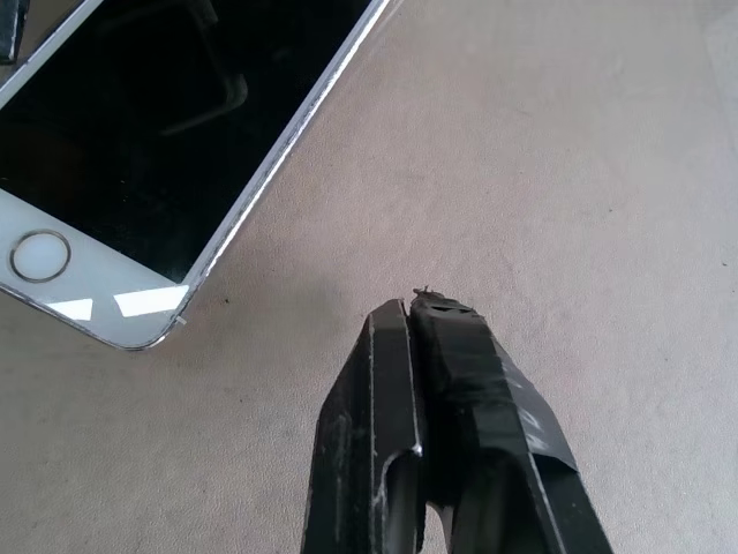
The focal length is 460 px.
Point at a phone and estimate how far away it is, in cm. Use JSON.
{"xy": [147, 214], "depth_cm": 8.8}
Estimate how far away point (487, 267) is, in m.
0.123
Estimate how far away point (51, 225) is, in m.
0.083
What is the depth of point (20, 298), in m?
0.080
